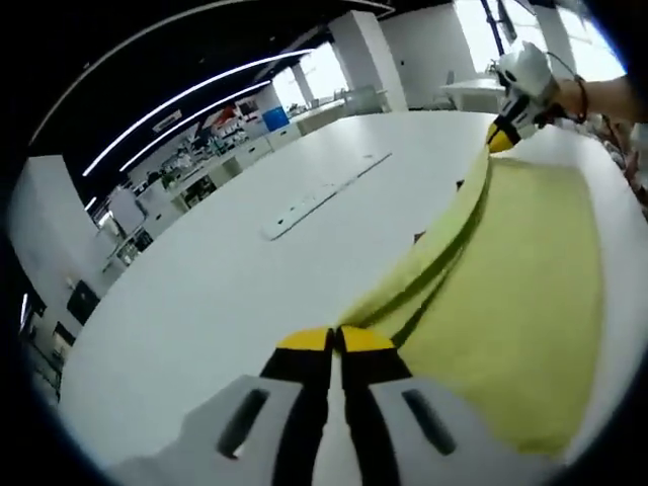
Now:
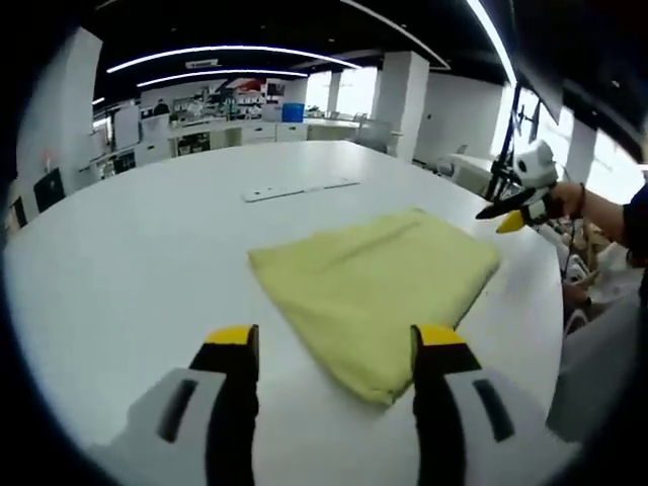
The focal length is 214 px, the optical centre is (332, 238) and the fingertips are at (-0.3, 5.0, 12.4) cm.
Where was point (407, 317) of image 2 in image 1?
[566, 318]
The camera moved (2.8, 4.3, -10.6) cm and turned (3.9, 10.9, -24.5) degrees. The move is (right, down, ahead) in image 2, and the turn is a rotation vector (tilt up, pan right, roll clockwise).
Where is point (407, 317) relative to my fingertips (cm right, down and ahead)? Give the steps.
Match in image 1: (566, 318)
Lens distortion: too large to triangulate
Estimated depth: about 19.9 cm
Right of the camera: about 7.7 cm
Down from the camera: about 8.1 cm
From the fingertips = (right, down, depth) - fingertips = (7.7, 8.1, 19.9) - (-0.3, 5.0, 12.4) = (8.0, 3.1, 7.5) cm
Between the fingers? no
